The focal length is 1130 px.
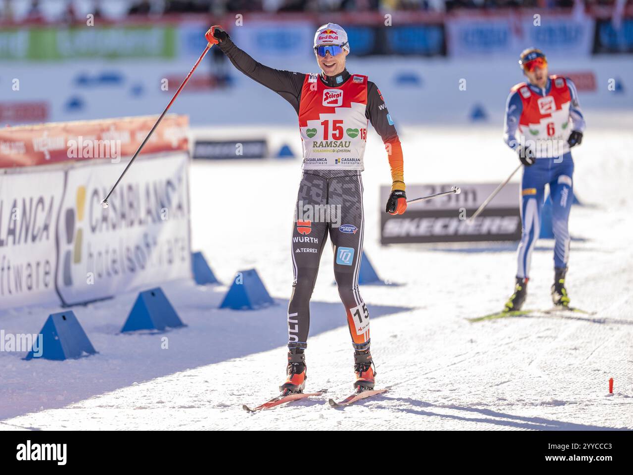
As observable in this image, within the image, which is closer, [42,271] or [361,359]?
[361,359]

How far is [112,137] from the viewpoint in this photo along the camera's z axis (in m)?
10.6

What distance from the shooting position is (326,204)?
274 inches

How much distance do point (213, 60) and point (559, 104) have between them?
20027mm

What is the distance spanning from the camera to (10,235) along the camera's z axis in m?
9.50

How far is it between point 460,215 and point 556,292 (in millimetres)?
3377

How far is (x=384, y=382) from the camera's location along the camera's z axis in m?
7.36

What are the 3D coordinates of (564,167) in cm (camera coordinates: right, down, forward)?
(211, -60, 963)

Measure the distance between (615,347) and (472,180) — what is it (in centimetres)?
918

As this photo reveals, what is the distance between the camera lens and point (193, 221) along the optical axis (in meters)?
15.3

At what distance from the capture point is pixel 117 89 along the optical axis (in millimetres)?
28537

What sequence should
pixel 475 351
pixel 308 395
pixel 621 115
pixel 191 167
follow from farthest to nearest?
pixel 621 115 → pixel 191 167 → pixel 475 351 → pixel 308 395

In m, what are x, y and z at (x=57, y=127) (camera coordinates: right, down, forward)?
(-2.30, -0.98, 10.04)

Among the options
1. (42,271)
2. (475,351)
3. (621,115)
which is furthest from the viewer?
(621,115)

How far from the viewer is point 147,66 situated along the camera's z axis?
2923 cm

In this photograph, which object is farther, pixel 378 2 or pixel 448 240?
pixel 378 2

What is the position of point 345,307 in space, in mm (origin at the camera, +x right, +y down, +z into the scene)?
(181, 430, 6969)

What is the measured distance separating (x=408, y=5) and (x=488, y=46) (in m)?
2.38

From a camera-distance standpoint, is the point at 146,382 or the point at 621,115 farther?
the point at 621,115

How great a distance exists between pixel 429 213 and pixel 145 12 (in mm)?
18533

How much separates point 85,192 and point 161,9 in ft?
68.6

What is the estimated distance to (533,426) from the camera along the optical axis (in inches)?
244

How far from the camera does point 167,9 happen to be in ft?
97.4
